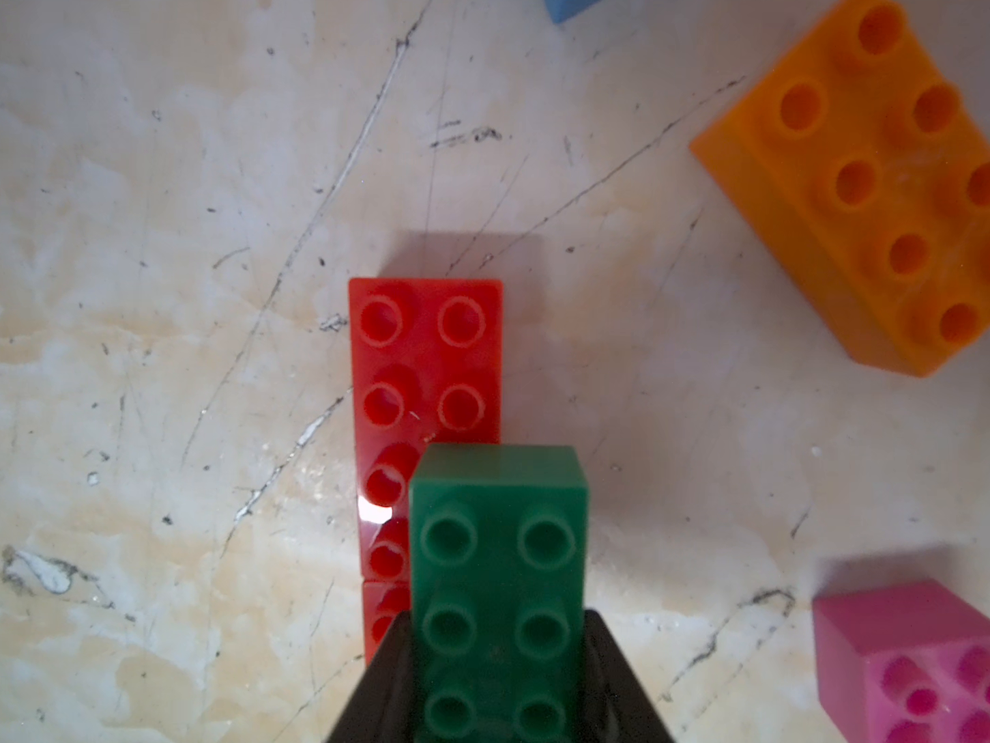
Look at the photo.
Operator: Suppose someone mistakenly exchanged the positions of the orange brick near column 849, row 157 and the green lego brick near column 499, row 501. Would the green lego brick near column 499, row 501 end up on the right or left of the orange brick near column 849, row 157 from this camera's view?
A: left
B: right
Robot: B
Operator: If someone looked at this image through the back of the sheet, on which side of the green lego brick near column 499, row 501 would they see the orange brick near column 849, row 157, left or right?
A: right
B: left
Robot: B
